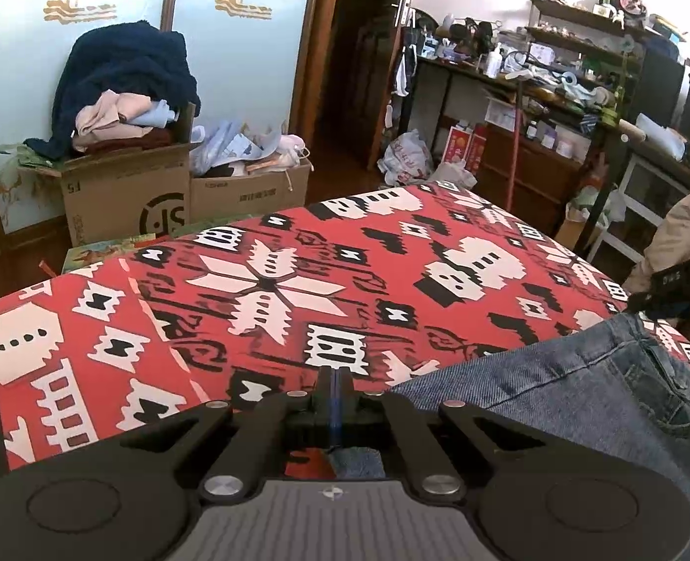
**Question:** Estimate the distance from the camera to the desk seen at (x=546, y=96). Roughly is fine. Reply in plain English.
**Answer:** From the lens, the desk seen at (x=546, y=96) is about 1.30 m away.

**Question:** What's the camera's distance to the point at (x=393, y=5)? Roughly is fine. Reply in plain English.
**Answer:** Measured from the camera, the point at (x=393, y=5) is 1.53 m away.

**Question:** Check whether the distance from the camera to the point at (x=114, y=171) is below 0.4 m.
**Answer:** no

**Question:** whats closer to the camera the point at (x=413, y=509) or the point at (x=268, y=381)
Reply in plain English.
**Answer:** Between the point at (x=268, y=381) and the point at (x=413, y=509), the nearer to the camera turns out to be the point at (x=413, y=509).

**Question:** Looking at this photo, is the point at (x=95, y=326) or the point at (x=573, y=147) farther from where the picture was taken? Reply in plain English.
**Answer:** Of the point at (x=95, y=326) and the point at (x=573, y=147), the one sitting further away is the point at (x=573, y=147).

**Question:** Quick one: depth of the point at (x=391, y=129)? Roughly is fine. Reply in plain English.
**Answer:** In this image, the depth of the point at (x=391, y=129) is roughly 1.94 m.

**Question:** Now find how far the desk seen at (x=546, y=96) is from the point at (x=573, y=147). Roughly is fine. Reply in plain English.
**Answer:** From the point at (x=573, y=147) to the desk seen at (x=546, y=96) it is 0.26 m.

